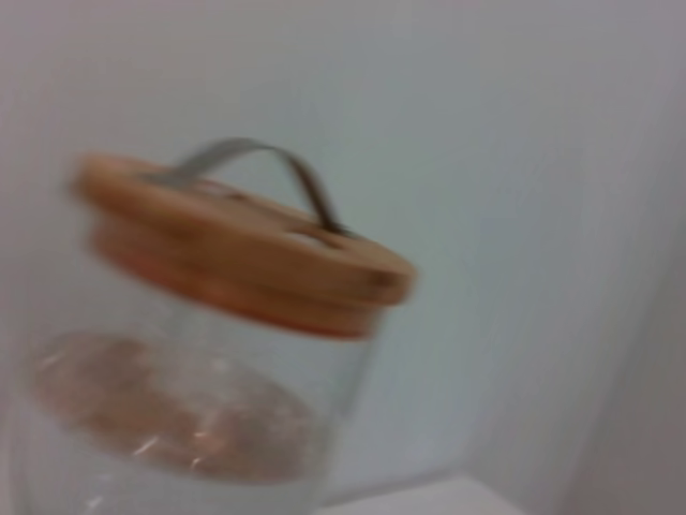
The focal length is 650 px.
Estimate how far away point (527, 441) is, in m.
0.995
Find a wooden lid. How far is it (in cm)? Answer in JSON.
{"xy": [237, 251], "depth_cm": 21.8}
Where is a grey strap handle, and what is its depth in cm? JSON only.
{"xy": [220, 152], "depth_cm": 43.1}
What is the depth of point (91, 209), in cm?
24.4
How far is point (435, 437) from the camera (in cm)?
80.3
